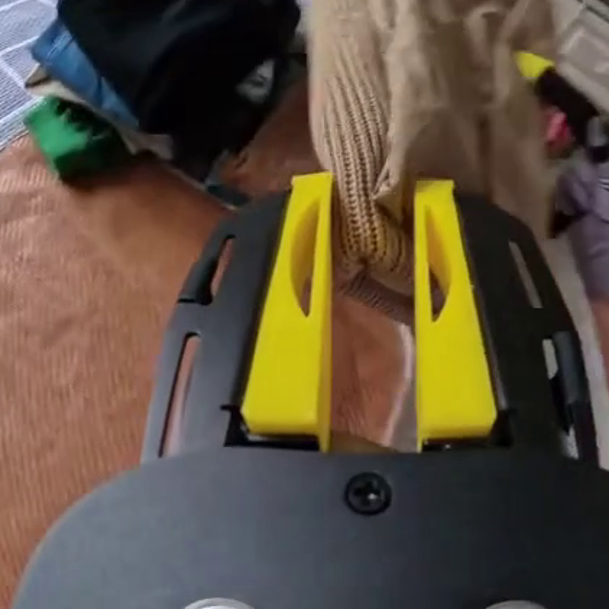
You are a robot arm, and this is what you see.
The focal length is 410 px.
Pick the nearer of the spot at pixel x=88, y=318 and the spot at pixel x=207, y=184.
[A] the spot at pixel x=207, y=184 [B] the spot at pixel x=88, y=318
B
Is the spot at pixel x=80, y=139 in front of the spot at pixel x=129, y=54, as seen from the camera?
[A] Yes [B] No
B
What's the camera's distance to the spot at pixel x=294, y=80?
[A] 96.0 cm [B] 27.8 cm [C] 63.5 cm [D] 42.0 cm
A
Give me the direct distance from the spot at pixel x=207, y=184 to the spot at pixel x=294, y=80.
[A] 161.9 cm [B] 98.0 cm [C] 59.3 cm [D] 35.9 cm
D
Less than 200 cm between the lens and the spot at pixel x=60, y=51?
[A] Yes [B] No
A
What's the distance to the spot at pixel x=107, y=22 from the camera position?
[A] 69.7 cm [B] 216.3 cm [C] 39.6 cm [D] 122.8 cm
A
